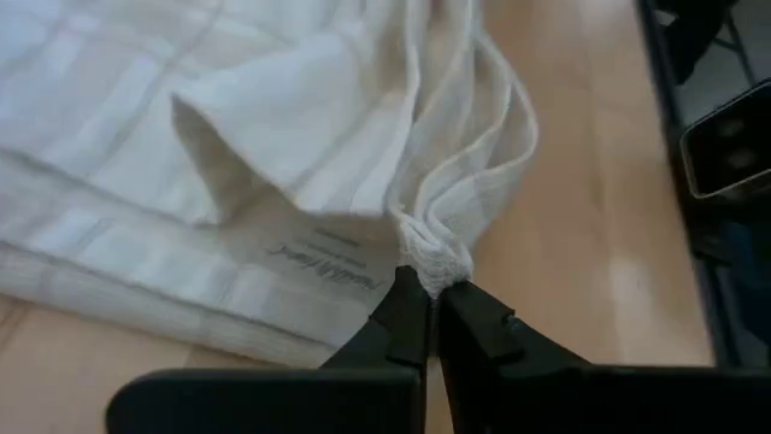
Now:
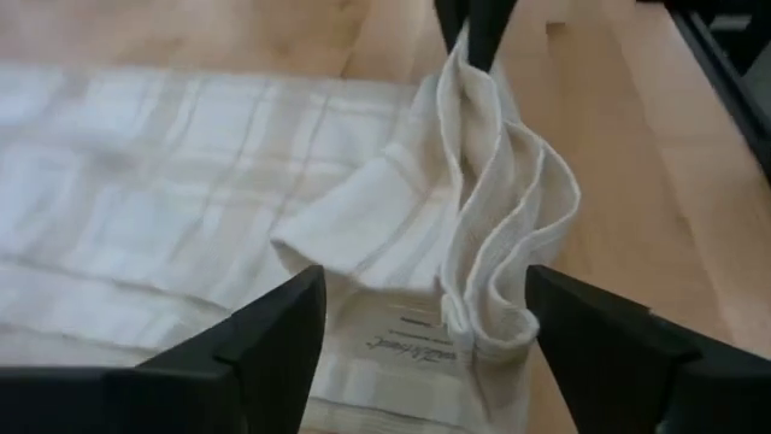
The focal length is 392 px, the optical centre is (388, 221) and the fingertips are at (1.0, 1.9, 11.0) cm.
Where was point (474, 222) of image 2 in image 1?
[421, 148]
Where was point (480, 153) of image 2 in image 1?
[435, 63]
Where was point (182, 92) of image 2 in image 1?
out of view
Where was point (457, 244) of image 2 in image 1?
[402, 167]
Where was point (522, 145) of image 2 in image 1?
[484, 70]
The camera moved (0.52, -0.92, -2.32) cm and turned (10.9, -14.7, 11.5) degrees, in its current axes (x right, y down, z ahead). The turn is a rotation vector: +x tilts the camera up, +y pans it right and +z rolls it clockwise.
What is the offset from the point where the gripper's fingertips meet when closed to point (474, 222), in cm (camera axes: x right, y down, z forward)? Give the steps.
In image 1: (421, 148)
Lens distortion: small
Without the rotation = (421, 148) rotated by (-10.9, 14.7, -11.5) degrees = (516, 206)
Shift in x = 516 - 474 = 42 px
Pixels from centre = 516 - 388 = 128 px
Depth = (focal length · move right - pixels from centre · move ahead) / shift = (392 · 0.52 - 128 · (-2.32)) / 42 = (203.84 - (-296.96)) / 42 = 500.8 / 42 = 11.9 cm
Right of the camera = (x - centre x) · depth / focal length = (474 - 388) · 11.9 / 392 = 2.6 cm
Down from the camera = (y - centre y) · depth / focal length = (222 - 221) · 11.9 / 392 = 0.0 cm
Offset = (right, down, depth) - fingertips = (2.6, 0.0, 11.9) - (1.0, 1.9, 11.0) = (1.6, -1.9, 0.9) cm
Is that point where the fingertips would close? no
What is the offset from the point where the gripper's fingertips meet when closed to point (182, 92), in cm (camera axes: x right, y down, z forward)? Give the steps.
In image 1: out of view, so can't triangulate
Depth ≈ 26.1 cm
Right of the camera ≈ -13.9 cm
Down from the camera ≈ -8.7 cm
Offset = (right, down, depth) - fingertips = (-13.9, -8.7, 26.1) - (1.0, 1.9, 11.0) = (-14.9, -10.6, 15.1) cm
Is that point where the fingertips would close? no
